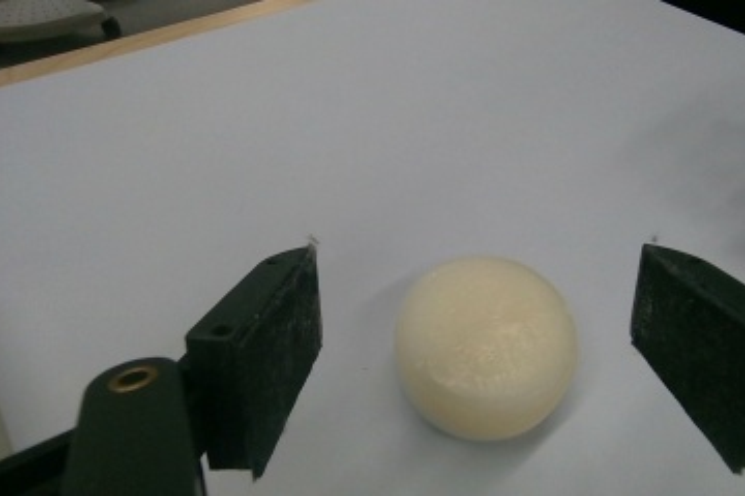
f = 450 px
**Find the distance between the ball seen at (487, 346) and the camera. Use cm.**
15 centimeters

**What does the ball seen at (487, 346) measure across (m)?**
0.06 meters

